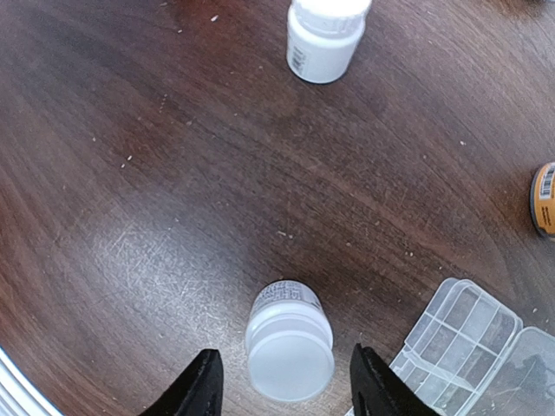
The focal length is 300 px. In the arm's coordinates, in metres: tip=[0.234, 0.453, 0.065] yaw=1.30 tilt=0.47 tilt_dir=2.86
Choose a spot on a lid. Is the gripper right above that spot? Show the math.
Lid: pixel (291, 364)
Spot straight below the gripper: (286, 363)
Gap right in the picture ≈ 0.002 m
Gap up in the picture ≈ 0.005 m
Picture right, in the arm's axes = (cos(yaw), sin(yaw)) = (cos(1.30), sin(1.30)) = (0.267, 0.964)
Picture up, in the arm's axes = (-sin(yaw), cos(yaw)) = (-0.964, 0.267)
Move = gap right * picture right + gap up * picture up = 0.002 * (0.267, 0.964) + 0.005 * (-0.964, 0.267) = (-0.004, 0.003) m
Goal = tip + move = (0.234, 0.453) + (-0.004, 0.003) = (0.230, 0.456) m
Distance to move = sqrt((-0.004)^2 + 0.003^2) = 0.005 m
Lined up (within 0.02 m)? 0.005 < 0.02, so yes
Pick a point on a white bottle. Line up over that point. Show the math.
White bottle: pixel (324, 28)
Spot straight below the gripper: (286, 363)
Gap right in the picture ≈ 0.016 m
Gap up in the picture ≈ 0.121 m
Picture right, in the arm's axes = (cos(yaw), sin(yaw)) = (cos(1.30), sin(1.30)) = (0.267, 0.964)
Picture up, in the arm's axes = (-sin(yaw), cos(yaw)) = (-0.964, 0.267)
Move = gap right * picture right + gap up * picture up = 0.016 * (0.267, 0.964) + 0.121 * (-0.964, 0.267) = (-0.112, 0.048) m
Goal = tip + move = (0.234, 0.453) + (-0.112, 0.048) = (0.122, 0.501) m
Distance to move = sqrt((-0.112)^2 + 0.048^2) = 0.122 m
Lined up already (within 0.02 m)? 0.122 >= 0.02, so no
